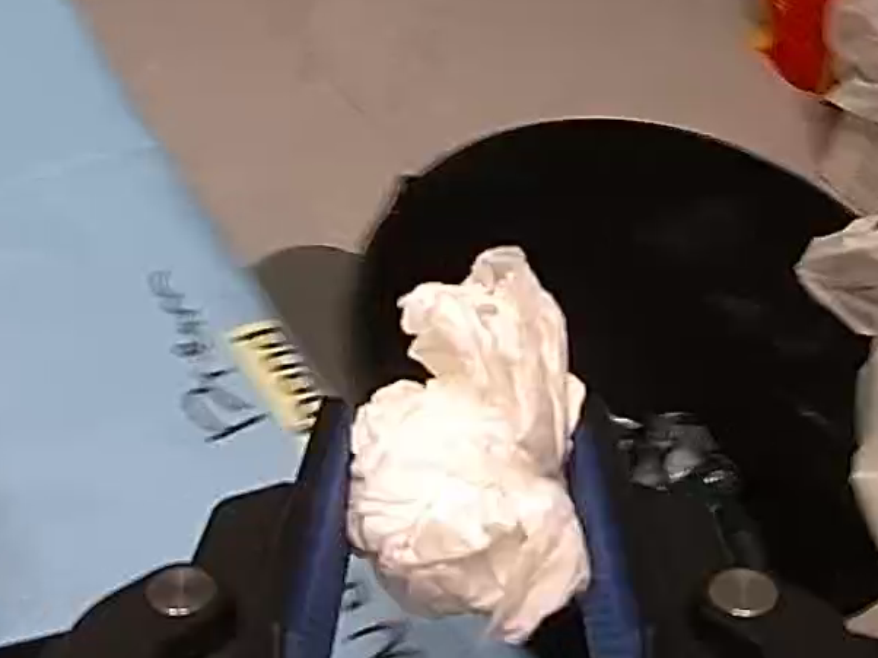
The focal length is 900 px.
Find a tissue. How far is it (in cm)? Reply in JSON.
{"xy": [464, 517], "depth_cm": 10.4}
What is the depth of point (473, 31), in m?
1.202
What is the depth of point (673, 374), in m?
0.432
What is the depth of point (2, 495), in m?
0.220
